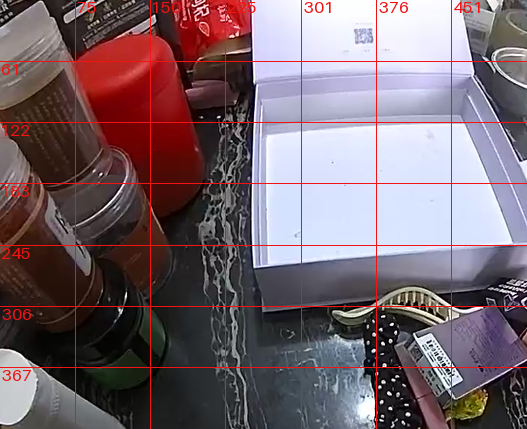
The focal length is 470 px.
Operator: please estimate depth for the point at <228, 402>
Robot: I'd say 312 mm.
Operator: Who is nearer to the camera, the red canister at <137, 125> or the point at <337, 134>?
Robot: That's the red canister at <137, 125>.
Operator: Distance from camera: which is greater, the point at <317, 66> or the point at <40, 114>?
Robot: Farther: the point at <317, 66>
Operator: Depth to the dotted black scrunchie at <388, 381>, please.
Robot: It's roughly 283 mm from the lens.
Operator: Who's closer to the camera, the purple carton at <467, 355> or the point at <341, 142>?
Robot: The purple carton at <467, 355>, it seems.
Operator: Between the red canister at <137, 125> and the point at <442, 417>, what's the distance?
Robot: Estimated: 305 mm.
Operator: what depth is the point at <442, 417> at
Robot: About 258 mm.
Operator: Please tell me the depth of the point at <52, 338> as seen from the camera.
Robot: The depth is 278 mm.
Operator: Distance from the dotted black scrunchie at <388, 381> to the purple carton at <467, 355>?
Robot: Close to 56 mm.
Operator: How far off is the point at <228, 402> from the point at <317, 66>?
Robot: Roughly 317 mm.
